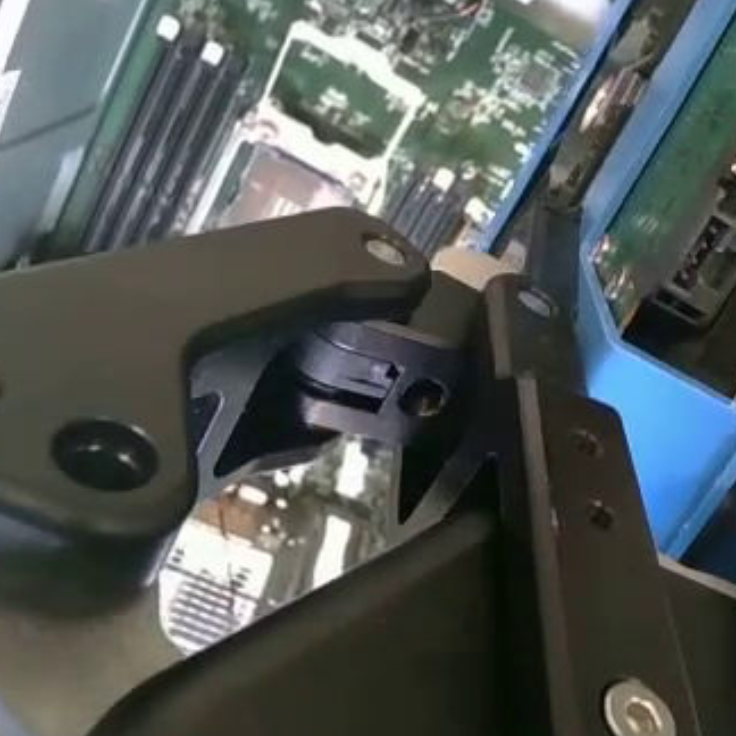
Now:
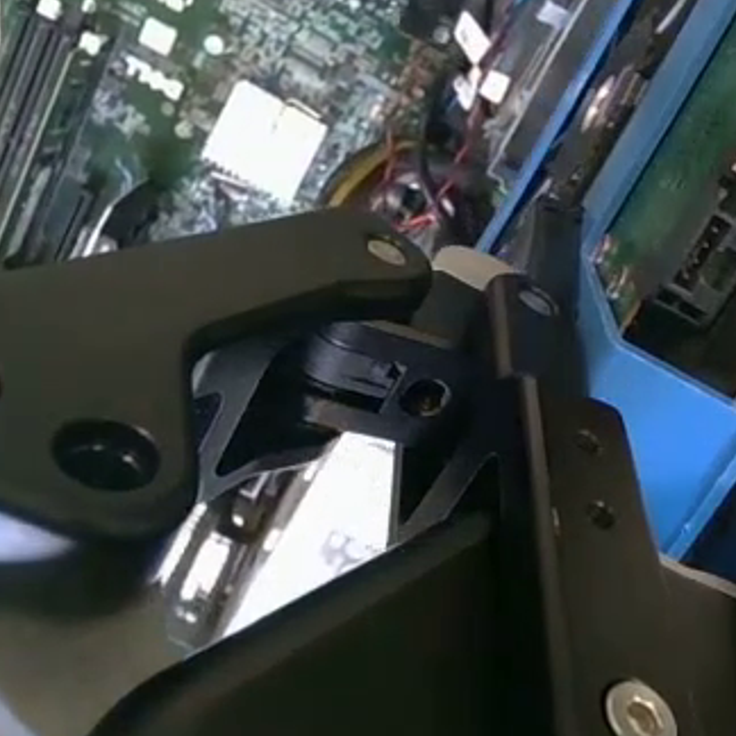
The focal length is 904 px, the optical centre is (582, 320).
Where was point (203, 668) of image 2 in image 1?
on the gripper
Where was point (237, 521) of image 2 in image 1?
hidden
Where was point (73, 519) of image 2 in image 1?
on the gripper
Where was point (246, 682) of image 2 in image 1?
on the gripper
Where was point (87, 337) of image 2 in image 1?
on the gripper
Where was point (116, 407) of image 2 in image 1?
on the gripper
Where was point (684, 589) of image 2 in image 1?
on the gripper
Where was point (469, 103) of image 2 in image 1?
out of view
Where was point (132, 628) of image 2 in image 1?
on the gripper
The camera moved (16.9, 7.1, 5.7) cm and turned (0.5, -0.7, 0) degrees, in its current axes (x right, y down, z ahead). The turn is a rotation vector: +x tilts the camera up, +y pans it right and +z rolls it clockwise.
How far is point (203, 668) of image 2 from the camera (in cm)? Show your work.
Same point in image 1: it moves with the camera, so can't triangulate
Depth by eye ≈ 6.2 cm
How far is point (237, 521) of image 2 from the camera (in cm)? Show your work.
Same point in image 1: hidden, so can't triangulate
Depth by eye ≈ 45.7 cm
